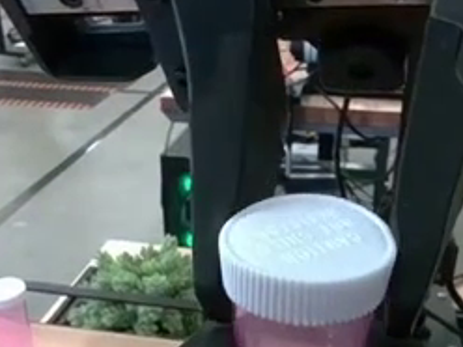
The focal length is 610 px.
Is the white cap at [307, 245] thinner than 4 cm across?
yep
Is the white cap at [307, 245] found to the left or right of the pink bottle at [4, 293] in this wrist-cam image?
right
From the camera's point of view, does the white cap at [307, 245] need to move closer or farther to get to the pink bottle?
farther
